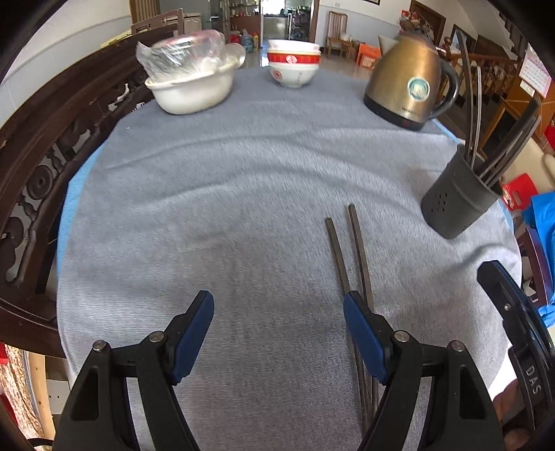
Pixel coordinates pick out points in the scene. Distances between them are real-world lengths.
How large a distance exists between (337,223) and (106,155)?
400mm

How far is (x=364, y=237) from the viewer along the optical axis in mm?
212

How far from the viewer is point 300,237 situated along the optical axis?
0.684 feet

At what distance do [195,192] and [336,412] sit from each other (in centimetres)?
26.5

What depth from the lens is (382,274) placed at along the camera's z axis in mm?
192

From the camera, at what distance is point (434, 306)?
6.84 inches

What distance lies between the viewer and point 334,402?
13.4 cm

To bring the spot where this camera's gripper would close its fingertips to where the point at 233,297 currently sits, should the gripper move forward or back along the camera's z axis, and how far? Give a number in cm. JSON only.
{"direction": "forward", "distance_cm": 4.6}

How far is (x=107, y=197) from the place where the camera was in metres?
0.227

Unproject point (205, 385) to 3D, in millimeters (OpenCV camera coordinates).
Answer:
(-58, 120, 136)

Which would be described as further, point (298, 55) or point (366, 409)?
point (298, 55)

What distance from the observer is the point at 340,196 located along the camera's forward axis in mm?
236

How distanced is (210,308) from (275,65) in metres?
0.462

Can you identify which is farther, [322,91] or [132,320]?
[322,91]

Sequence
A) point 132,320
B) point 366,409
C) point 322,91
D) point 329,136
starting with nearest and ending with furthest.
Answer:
1. point 366,409
2. point 132,320
3. point 329,136
4. point 322,91

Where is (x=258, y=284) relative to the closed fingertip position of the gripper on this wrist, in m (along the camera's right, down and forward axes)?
(-0.016, 0.005, 0.054)

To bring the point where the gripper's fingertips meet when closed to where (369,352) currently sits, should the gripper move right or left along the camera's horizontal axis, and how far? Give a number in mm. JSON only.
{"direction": "right", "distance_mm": 40}

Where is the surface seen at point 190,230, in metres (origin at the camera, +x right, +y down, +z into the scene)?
(-0.090, -0.009, 0.208)

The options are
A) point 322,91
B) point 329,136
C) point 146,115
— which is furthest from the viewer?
point 322,91

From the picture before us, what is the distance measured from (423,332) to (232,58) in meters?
0.507

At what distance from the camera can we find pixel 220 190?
232 millimetres

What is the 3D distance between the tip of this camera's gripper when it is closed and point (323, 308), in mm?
65

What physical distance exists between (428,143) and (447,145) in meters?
0.080

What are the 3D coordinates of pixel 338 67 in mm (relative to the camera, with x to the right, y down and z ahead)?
(938, -2621, 2377)

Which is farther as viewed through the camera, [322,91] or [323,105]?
[322,91]

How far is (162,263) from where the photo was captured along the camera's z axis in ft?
0.619

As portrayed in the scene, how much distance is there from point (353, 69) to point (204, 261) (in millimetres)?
3706
